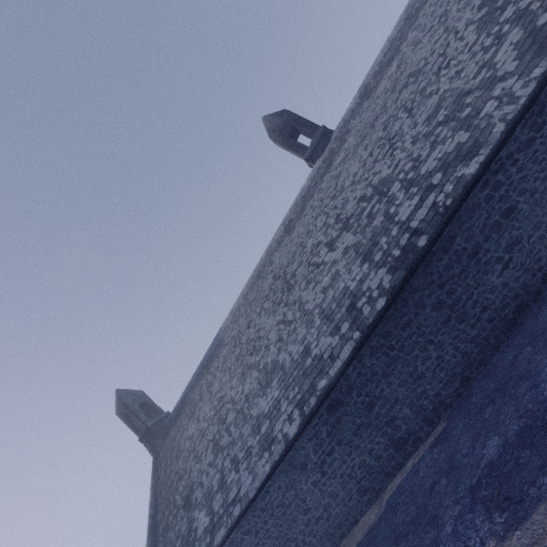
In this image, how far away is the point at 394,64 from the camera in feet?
46.1

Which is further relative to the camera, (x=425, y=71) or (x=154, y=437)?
(x=154, y=437)

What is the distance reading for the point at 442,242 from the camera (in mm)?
8700

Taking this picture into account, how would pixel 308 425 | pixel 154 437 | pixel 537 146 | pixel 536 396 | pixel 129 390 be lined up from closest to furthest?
pixel 536 396
pixel 537 146
pixel 308 425
pixel 154 437
pixel 129 390

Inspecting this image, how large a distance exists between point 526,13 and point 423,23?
5.57m

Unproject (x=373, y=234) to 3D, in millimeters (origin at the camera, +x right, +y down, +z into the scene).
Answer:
(3224, -1264, 10621)

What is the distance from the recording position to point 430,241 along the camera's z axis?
8628 mm

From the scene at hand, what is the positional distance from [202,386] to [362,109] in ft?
52.2

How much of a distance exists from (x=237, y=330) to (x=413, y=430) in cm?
958

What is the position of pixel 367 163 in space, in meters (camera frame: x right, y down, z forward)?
(3.66, -4.25, 12.68)

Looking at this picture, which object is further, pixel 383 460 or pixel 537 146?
pixel 383 460

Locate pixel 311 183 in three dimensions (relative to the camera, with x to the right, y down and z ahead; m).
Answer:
(1.89, -4.47, 16.21)

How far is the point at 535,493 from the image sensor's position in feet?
15.1

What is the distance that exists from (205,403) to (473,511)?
510 inches

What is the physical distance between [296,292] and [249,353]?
141 inches

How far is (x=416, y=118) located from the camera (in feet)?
36.8

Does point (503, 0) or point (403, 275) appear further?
point (503, 0)

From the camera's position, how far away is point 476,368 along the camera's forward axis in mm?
8534

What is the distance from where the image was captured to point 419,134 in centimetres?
1071

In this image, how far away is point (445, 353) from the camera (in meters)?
8.77

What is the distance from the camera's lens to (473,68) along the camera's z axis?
32.0 ft

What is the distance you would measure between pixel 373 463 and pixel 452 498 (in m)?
3.52

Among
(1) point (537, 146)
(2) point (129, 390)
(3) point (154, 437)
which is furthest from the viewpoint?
(2) point (129, 390)
